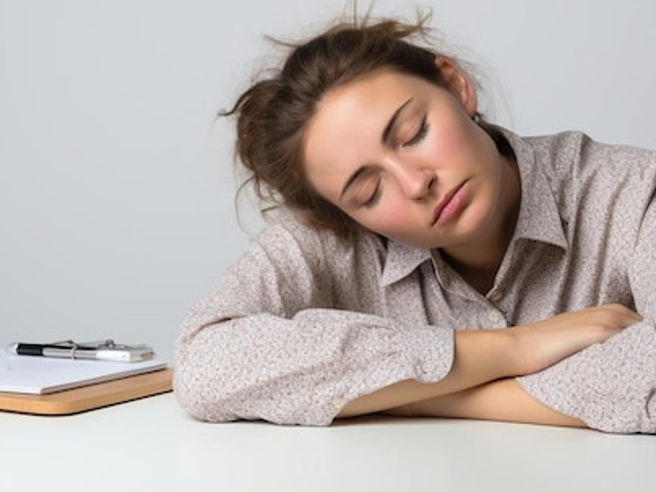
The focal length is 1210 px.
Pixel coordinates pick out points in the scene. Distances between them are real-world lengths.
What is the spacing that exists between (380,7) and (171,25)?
592 millimetres

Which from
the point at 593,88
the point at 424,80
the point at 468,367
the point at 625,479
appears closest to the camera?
the point at 625,479

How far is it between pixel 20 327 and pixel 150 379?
2.00 m

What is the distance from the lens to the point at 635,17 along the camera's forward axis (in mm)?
3056

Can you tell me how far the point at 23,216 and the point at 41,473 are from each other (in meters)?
2.48

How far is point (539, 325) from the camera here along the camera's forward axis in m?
1.35

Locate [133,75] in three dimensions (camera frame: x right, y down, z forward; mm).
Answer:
(-533, -468, 3321)

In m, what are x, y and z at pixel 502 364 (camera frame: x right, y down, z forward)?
(0.19, 0.13, 1.30)

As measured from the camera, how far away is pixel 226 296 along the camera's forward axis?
147 centimetres

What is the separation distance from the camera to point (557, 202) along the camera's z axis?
164 cm

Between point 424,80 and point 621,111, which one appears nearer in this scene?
point 424,80

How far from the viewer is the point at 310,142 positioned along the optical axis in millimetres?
1567

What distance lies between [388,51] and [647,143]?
1608mm

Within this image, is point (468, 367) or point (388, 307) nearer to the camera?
point (468, 367)

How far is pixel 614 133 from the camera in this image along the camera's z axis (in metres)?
3.06

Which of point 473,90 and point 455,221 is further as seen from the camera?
point 473,90

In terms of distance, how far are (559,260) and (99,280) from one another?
77.6 inches

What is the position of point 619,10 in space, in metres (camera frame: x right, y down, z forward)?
(0.74, -0.60, 3.06)

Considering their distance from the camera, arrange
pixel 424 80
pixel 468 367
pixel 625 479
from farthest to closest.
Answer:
pixel 424 80
pixel 468 367
pixel 625 479

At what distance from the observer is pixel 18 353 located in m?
1.69

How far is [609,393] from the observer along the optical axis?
1198mm

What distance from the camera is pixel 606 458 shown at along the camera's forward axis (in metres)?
1.06

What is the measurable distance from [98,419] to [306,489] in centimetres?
43
